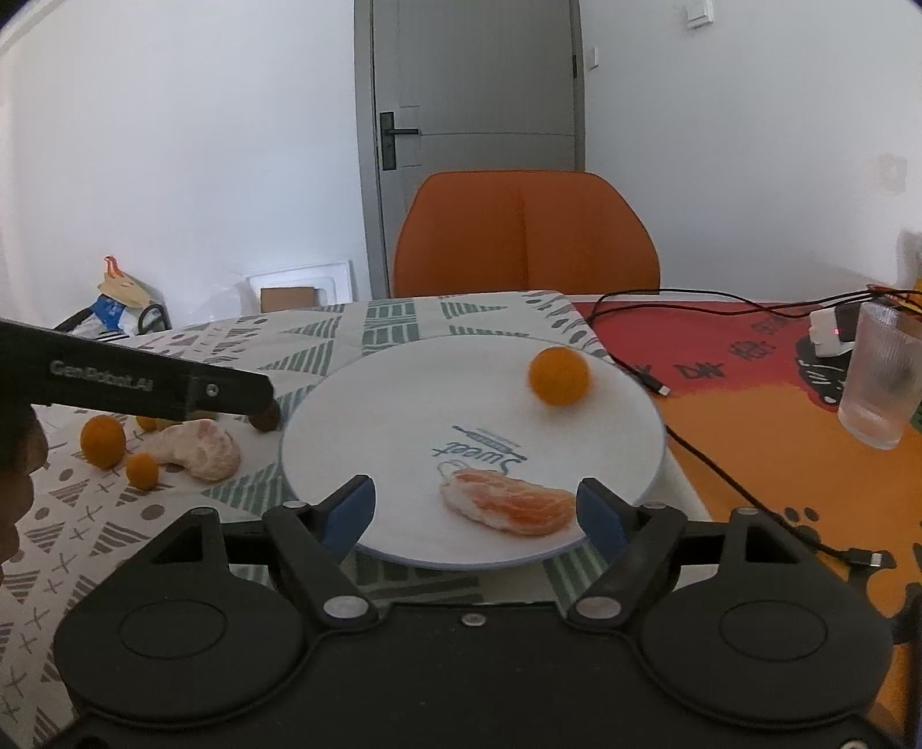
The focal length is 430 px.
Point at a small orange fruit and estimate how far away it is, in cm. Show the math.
Location: (559, 375)
Edges: (527, 376), (591, 376)
Size in pixels = 591 - 527 = 64 px
Actual size ≈ 4.0 cm
Distance from the camera = focal length * actual size / size in pixels = 430 * 4.0 / 64 = 26.9 cm
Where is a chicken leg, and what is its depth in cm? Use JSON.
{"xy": [199, 450], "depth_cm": 24.0}
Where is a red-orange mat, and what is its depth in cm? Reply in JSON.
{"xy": [749, 415], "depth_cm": 28.6}
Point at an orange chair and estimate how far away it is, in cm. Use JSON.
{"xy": [525, 237], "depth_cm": 76.2}
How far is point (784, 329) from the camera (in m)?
0.44
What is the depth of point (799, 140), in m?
0.51
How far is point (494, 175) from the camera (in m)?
0.75
